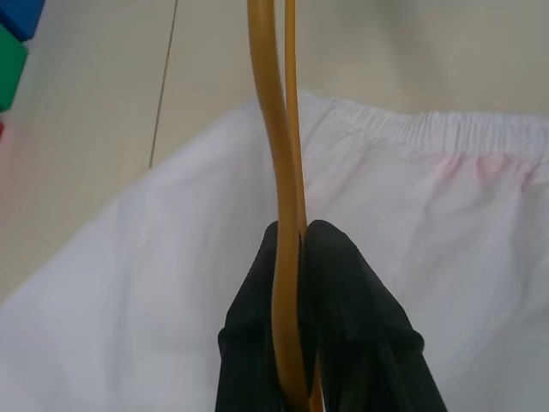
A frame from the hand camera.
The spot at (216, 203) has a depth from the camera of 23.7 cm.
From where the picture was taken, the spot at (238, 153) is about 24.8 cm away.
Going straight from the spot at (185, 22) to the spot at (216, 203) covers 24.4 cm.
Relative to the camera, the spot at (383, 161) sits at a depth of 21.4 cm.
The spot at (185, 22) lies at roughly 36.5 cm from the camera.
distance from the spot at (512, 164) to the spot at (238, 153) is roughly 17.3 cm
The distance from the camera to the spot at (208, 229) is 23.0 cm.
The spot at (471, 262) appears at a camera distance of 17.6 cm.
